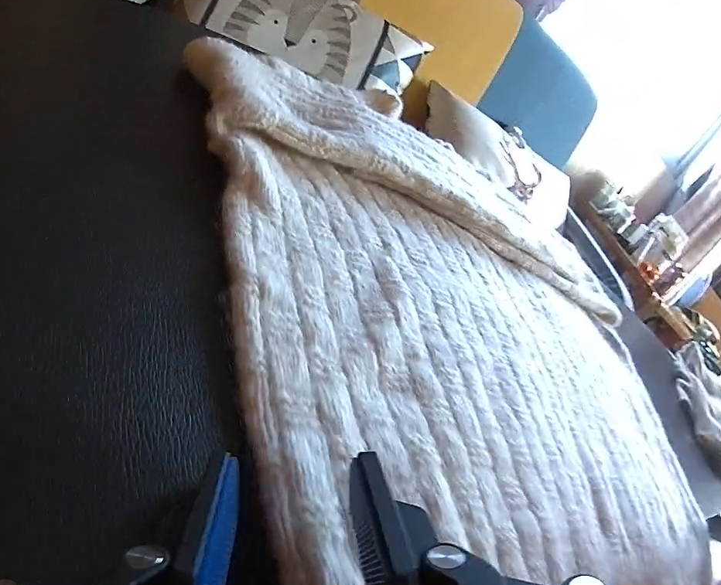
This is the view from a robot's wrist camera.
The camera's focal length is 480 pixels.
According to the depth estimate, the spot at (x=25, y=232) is 5.6 in from the camera.
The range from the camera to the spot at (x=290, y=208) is 9.1 in.
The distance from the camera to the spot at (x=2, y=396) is 3.9 in.
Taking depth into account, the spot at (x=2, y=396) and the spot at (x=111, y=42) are 13.2 in apart.
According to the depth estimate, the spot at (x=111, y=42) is 12.3 in from the camera.
